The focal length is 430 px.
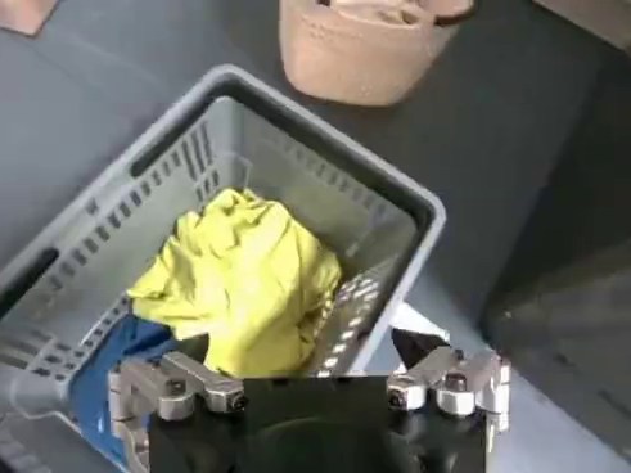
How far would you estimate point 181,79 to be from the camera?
74.6 cm

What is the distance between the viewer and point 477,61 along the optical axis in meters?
0.877

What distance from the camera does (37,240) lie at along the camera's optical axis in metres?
0.349

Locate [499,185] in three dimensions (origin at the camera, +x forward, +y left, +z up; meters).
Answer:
(0.751, -0.314, 0.087)

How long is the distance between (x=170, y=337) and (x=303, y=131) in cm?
28.4

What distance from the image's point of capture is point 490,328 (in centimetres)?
60.6

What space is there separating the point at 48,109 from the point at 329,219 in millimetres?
520

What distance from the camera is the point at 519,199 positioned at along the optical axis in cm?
74.4

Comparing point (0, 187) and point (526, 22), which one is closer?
point (0, 187)

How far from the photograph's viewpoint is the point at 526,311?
1.713 feet

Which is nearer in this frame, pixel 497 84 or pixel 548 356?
pixel 548 356

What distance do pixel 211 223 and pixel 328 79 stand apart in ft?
1.109

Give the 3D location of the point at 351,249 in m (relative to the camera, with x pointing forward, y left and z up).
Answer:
(0.550, -0.045, -0.018)

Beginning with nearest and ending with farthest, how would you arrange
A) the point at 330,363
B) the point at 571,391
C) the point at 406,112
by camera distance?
1. the point at 330,363
2. the point at 571,391
3. the point at 406,112

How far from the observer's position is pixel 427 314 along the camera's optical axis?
628 mm

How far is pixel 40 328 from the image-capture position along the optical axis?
0.393 meters

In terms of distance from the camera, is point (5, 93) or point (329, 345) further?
point (5, 93)

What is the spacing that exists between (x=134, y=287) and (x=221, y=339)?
131 millimetres

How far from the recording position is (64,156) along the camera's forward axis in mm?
649

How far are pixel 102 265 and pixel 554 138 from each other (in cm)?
80.1

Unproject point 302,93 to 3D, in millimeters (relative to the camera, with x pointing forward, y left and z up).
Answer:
(766, 24, 257)

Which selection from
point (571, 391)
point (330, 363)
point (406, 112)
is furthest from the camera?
point (406, 112)

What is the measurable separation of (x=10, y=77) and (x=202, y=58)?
32.8cm
